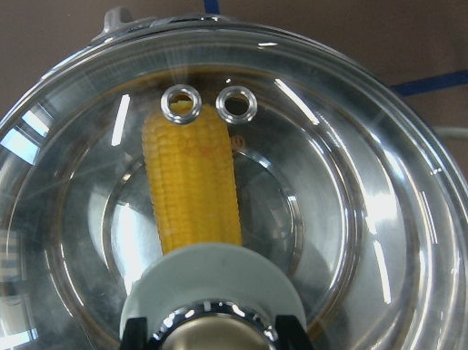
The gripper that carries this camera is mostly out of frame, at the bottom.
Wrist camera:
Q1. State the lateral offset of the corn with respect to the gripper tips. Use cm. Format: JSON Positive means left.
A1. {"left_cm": 0.7}

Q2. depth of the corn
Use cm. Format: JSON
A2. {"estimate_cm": 21.9}

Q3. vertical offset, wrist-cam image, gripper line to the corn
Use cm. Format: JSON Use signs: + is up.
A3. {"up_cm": 6.7}

